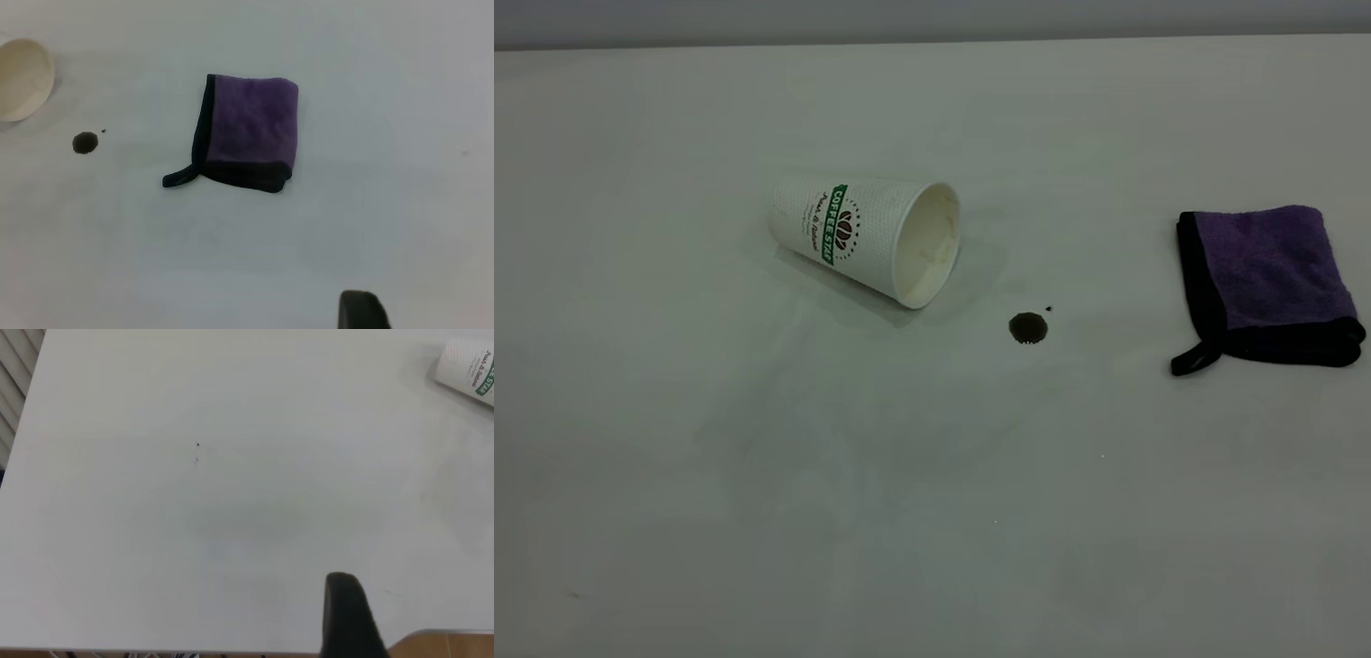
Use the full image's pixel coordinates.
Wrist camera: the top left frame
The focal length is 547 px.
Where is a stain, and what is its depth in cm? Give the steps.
Position in the image: (84, 142)
Edges: (72, 142), (98, 142)
Size in pixels = 98 - 72 = 26 px
Actual size ≈ 2.6 cm
Depth = focal length * actual size / size in pixels = 547 * 2.6 / 26 = 54.7 cm
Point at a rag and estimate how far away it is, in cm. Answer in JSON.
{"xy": [248, 129], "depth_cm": 55.2}
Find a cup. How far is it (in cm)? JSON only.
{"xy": [5, 76], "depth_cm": 57.8}
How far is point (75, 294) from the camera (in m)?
0.491
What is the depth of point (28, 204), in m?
0.537
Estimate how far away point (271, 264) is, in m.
0.500
